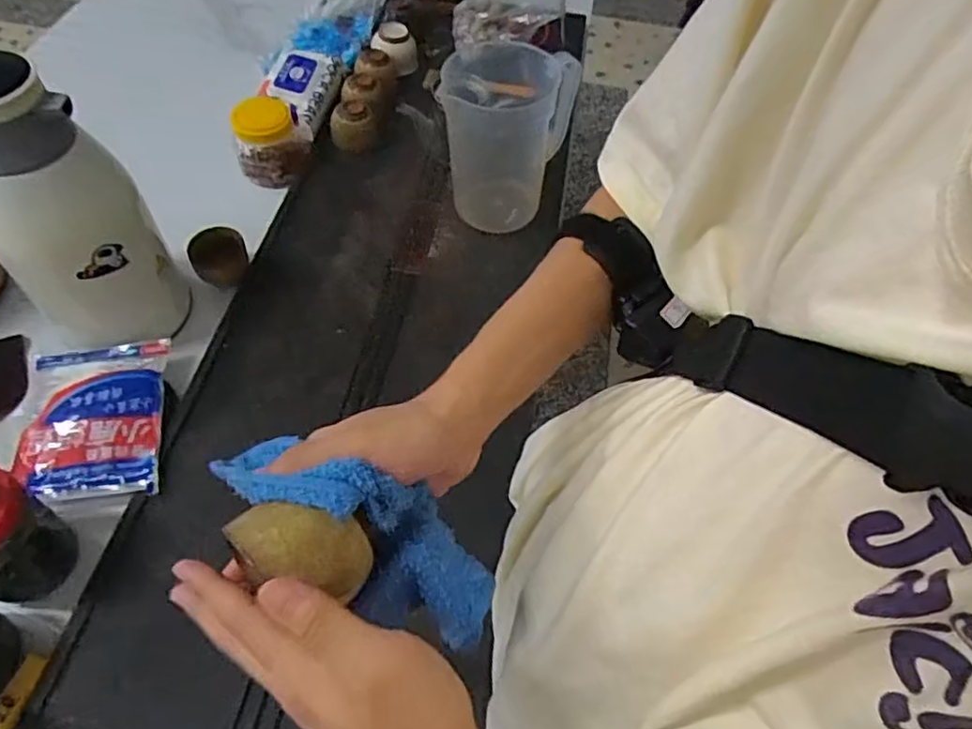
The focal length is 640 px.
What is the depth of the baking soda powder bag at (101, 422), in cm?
64.0
